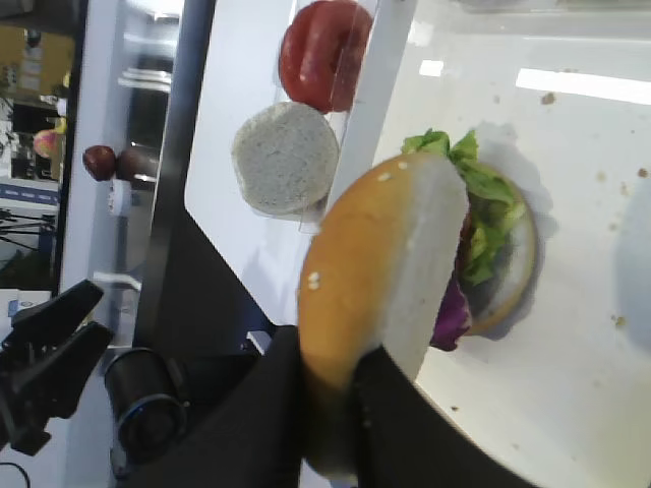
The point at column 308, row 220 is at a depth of 42 centimetres.
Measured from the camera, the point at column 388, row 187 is 10 centimetres away.
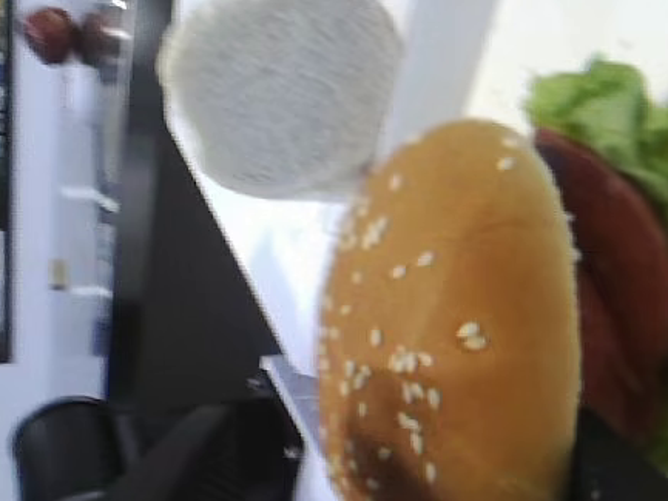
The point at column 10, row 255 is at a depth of 160 centimetres.
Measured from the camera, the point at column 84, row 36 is 112 centimetres away.
